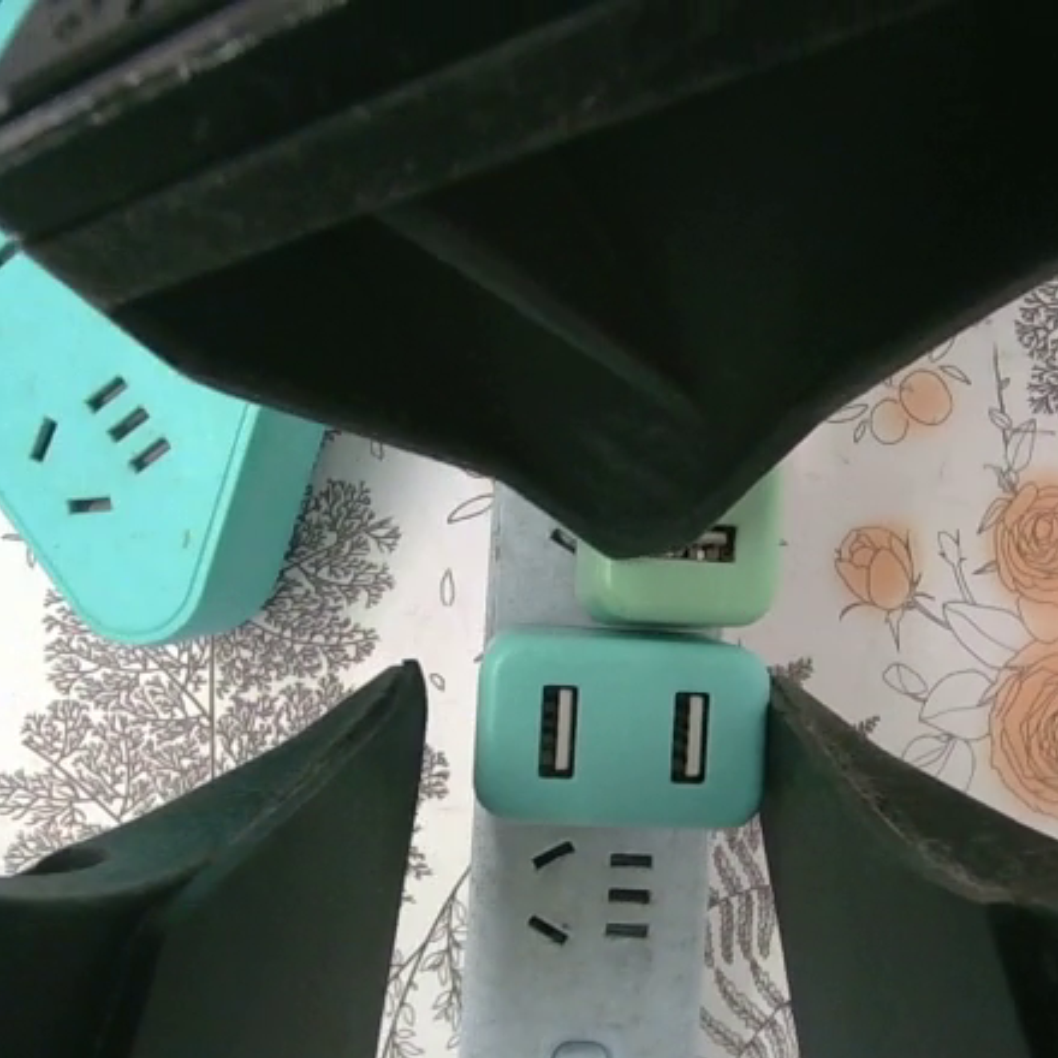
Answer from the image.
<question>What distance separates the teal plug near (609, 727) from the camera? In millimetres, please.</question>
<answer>127 millimetres</answer>
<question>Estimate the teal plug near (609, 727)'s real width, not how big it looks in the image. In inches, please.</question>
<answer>1.0 inches</answer>
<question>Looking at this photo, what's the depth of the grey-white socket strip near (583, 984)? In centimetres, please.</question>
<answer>17.1 centimetres</answer>
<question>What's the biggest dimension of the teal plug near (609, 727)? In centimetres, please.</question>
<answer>3.9 centimetres</answer>
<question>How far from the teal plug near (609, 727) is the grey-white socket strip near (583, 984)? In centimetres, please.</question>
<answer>6.9 centimetres</answer>
